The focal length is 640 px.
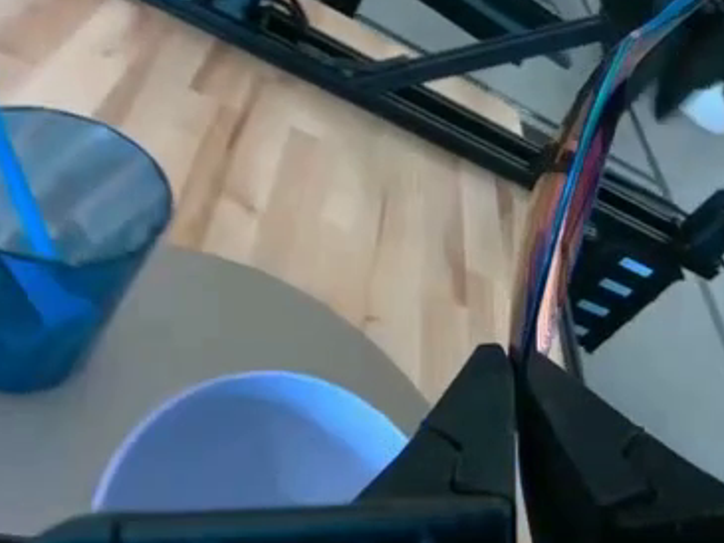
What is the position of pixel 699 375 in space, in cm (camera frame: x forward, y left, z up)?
(210.8, -118.2, -36.9)

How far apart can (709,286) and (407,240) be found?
250.1 centimetres

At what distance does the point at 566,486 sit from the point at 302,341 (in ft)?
1.185

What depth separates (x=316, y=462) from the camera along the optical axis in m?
0.334

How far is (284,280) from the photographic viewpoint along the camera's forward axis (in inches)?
17.94

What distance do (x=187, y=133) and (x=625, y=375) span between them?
5.841 ft

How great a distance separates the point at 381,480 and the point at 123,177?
280 mm

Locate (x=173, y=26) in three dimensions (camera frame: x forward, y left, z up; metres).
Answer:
(0.594, 0.163, 0.216)

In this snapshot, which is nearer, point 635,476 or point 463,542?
point 463,542

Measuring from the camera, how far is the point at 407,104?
0.655 metres

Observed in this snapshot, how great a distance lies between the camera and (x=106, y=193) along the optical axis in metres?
0.320

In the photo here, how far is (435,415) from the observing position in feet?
0.259

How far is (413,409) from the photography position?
42.9 centimetres

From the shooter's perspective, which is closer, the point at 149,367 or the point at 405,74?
the point at 149,367

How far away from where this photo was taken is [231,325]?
0.411m

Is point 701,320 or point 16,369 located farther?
point 701,320

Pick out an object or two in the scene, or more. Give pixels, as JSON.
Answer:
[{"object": "cup", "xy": [24, 254]}]

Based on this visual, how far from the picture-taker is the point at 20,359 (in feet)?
1.017
